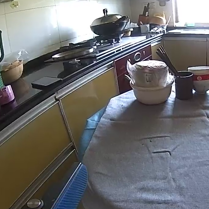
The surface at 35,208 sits 77 mm from the camera.
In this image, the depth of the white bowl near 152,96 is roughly 713 mm.
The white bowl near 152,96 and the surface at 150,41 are 886 mm apart.
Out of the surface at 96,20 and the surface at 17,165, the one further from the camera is the surface at 96,20.
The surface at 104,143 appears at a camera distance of 566 mm.
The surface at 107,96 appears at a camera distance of 976 mm.
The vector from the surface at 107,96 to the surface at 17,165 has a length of 578 mm.
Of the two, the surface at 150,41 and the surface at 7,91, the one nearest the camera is the surface at 7,91.
